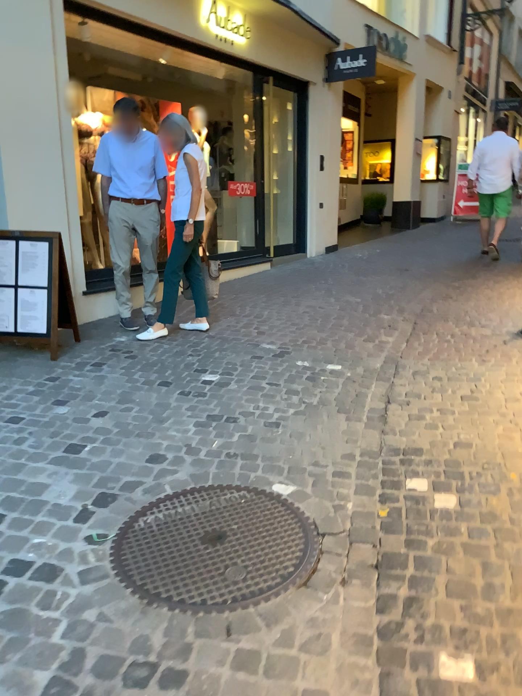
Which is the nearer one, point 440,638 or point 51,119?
point 440,638

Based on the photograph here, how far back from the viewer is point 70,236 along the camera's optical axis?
4316 millimetres

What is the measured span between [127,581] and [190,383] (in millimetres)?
1761

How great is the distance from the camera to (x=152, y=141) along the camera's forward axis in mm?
4641

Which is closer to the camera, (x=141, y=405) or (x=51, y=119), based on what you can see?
(x=141, y=405)

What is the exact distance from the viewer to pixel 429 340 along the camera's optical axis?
436 cm

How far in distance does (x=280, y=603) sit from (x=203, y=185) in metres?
3.47

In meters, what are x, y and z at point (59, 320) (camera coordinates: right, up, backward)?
(-1.39, 0.14, -4.03)

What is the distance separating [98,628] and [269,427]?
1.46 m

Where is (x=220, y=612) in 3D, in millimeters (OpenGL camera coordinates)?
(-119, -815, -1738)

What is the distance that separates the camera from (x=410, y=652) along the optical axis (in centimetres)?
157

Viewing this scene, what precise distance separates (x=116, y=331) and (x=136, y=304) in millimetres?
291

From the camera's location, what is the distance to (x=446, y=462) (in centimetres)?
256

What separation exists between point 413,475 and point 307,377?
1288mm

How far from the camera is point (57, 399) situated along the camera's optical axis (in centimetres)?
328

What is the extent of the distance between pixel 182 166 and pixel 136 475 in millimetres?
2731

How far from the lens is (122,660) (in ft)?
5.12

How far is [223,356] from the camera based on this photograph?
405cm

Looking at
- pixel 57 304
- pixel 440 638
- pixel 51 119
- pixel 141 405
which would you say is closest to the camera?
pixel 440 638

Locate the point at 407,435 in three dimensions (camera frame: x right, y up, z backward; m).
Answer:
(0.73, -0.47, -2.86)

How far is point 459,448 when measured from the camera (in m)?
2.67

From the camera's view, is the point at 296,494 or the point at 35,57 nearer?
the point at 296,494

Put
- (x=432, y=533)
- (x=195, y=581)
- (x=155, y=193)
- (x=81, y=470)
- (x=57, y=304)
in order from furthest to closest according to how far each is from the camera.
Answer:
(x=155, y=193), (x=57, y=304), (x=81, y=470), (x=432, y=533), (x=195, y=581)
